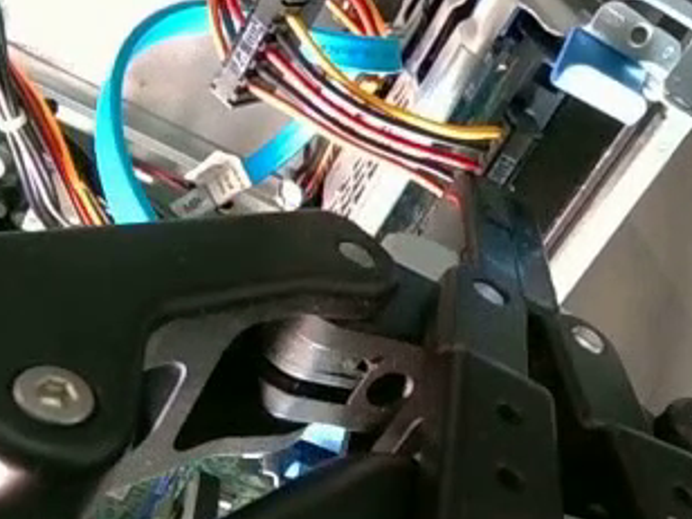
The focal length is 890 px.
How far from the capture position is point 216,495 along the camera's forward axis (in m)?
0.343

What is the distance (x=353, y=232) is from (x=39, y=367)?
53mm

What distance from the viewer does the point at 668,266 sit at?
252mm

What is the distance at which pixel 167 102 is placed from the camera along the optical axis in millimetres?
319

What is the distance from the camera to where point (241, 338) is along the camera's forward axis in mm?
111

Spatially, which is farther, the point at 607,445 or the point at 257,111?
the point at 257,111

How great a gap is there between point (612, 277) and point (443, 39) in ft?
0.395

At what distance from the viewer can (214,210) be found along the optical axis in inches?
10.90

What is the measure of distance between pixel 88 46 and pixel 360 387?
0.234 metres

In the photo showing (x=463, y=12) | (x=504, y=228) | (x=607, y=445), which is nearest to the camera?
(x=607, y=445)

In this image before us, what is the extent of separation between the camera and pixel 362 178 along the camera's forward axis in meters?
0.195

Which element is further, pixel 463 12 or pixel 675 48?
pixel 463 12

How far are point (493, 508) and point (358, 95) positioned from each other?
0.304ft

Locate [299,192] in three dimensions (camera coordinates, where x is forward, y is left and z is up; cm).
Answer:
(24.7, 1.2, 1.8)

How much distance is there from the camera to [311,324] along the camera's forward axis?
11.1 cm

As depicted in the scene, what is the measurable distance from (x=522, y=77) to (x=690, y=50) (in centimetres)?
2.9

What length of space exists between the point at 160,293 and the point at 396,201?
9.1 centimetres

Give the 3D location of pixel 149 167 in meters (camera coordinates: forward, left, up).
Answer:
(0.322, 0.069, 0.032)

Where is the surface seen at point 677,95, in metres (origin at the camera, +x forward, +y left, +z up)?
(0.155, -0.059, 0.029)

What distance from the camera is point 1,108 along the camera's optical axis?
24.2 cm

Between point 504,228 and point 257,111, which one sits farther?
point 257,111

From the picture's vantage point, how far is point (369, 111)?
0.155 meters

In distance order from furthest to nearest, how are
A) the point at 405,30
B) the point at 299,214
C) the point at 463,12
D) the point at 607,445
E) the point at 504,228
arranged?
the point at 405,30, the point at 463,12, the point at 504,228, the point at 299,214, the point at 607,445
